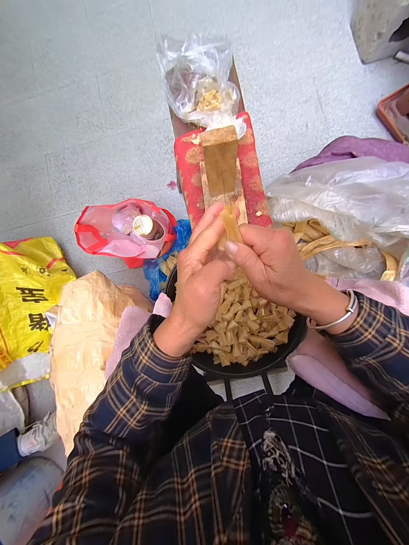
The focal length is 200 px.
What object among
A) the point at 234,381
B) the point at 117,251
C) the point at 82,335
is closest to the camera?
the point at 82,335

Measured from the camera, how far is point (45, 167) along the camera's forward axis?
0.896 meters

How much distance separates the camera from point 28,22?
1017mm

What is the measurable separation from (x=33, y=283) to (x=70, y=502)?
772 millimetres

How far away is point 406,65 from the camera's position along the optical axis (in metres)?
0.739

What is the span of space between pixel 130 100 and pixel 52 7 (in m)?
0.747

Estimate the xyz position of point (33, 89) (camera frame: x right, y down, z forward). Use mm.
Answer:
(-837, -895, 962)

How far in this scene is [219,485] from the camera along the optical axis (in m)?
0.167

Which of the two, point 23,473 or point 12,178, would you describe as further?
point 12,178

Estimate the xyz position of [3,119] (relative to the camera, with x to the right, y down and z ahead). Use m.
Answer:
(-0.979, -0.746, 0.959)

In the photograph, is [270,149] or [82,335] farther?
[270,149]

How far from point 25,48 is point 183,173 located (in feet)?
4.622

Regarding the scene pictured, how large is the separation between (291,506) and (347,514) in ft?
0.128

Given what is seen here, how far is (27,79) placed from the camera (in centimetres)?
97.6

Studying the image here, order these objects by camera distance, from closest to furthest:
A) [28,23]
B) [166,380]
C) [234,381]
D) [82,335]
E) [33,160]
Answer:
[166,380] < [82,335] < [234,381] < [33,160] < [28,23]

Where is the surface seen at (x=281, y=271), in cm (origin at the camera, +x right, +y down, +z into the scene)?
(7.3, -0.1, 18.9)

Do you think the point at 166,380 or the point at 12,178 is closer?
the point at 166,380

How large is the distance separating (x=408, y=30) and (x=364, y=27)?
139 mm

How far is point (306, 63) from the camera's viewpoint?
0.784 m

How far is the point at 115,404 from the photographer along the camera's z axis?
236 mm

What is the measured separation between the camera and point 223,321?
0.428 meters

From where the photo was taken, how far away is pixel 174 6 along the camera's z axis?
86.8 cm

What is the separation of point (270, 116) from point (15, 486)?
5.435 ft
